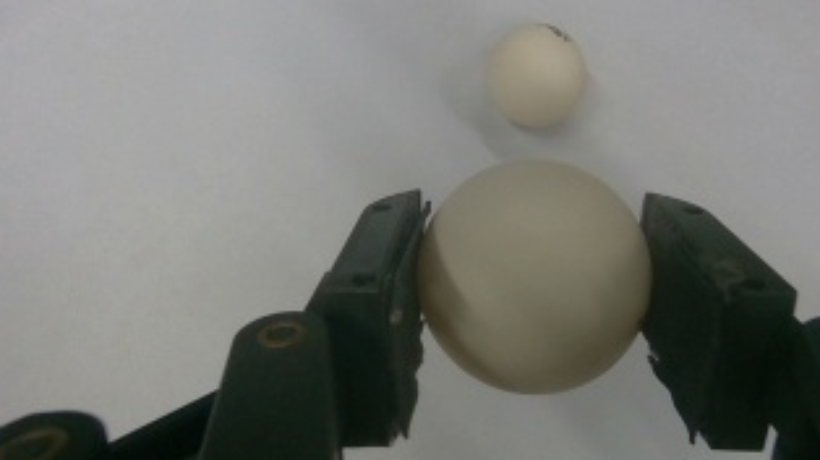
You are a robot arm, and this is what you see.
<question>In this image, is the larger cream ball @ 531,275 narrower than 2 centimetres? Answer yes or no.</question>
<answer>no</answer>
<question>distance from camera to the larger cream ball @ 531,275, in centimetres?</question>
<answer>8.6</answer>
